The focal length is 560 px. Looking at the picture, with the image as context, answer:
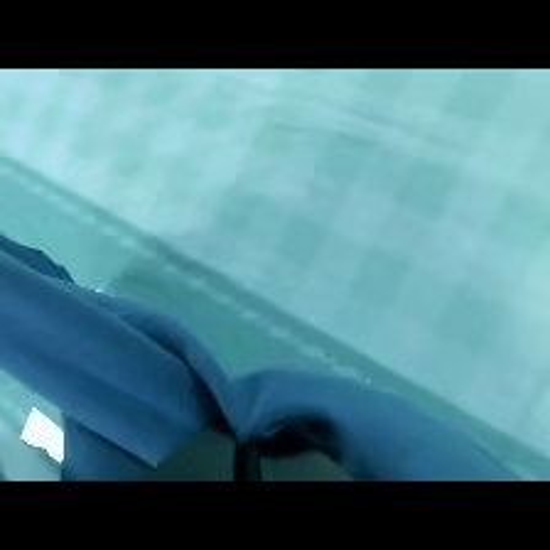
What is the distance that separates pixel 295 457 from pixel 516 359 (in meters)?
0.306

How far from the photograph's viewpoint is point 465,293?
414 mm

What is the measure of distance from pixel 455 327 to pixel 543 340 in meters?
0.057

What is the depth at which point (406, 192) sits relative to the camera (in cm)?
44.6

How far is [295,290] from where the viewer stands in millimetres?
483

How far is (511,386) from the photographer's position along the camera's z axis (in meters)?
0.392

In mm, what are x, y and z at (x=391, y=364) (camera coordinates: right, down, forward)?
(118, 46, 434)

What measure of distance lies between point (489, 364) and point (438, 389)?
4.0 centimetres

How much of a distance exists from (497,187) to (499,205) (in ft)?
0.044

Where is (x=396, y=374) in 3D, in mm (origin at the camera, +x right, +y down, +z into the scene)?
(121, 53, 431)

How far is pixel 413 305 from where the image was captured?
432 millimetres

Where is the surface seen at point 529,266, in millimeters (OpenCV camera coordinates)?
(203, -27, 396)

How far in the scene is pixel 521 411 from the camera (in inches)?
15.24

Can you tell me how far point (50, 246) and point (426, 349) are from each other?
43.6cm

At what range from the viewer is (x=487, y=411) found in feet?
1.303

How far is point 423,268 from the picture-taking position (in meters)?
0.432

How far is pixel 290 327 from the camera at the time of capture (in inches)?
18.93
